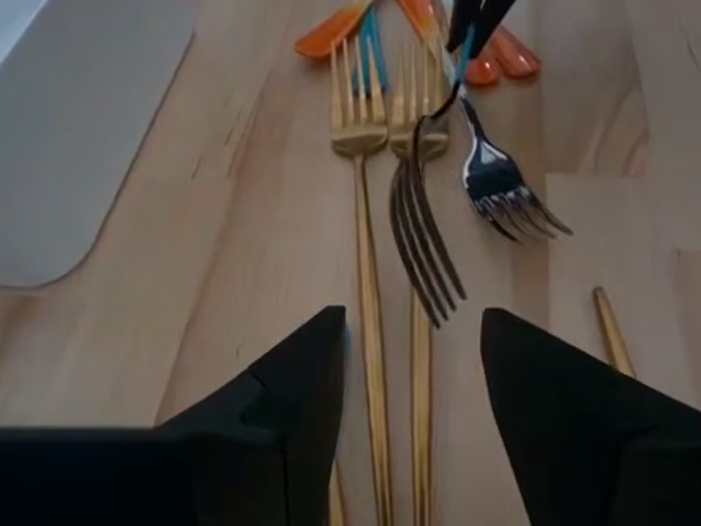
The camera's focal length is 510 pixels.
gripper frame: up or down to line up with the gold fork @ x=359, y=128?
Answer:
up
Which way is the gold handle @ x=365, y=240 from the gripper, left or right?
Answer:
left
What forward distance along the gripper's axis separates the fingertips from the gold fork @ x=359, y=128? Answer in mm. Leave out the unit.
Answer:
147
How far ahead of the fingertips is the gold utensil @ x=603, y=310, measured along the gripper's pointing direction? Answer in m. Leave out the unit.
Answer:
0.072
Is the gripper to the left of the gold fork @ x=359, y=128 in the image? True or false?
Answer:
False
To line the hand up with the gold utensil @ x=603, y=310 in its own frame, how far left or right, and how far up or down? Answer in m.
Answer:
0.074 right and 0.031 down
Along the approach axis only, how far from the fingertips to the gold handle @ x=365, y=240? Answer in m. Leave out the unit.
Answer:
0.102
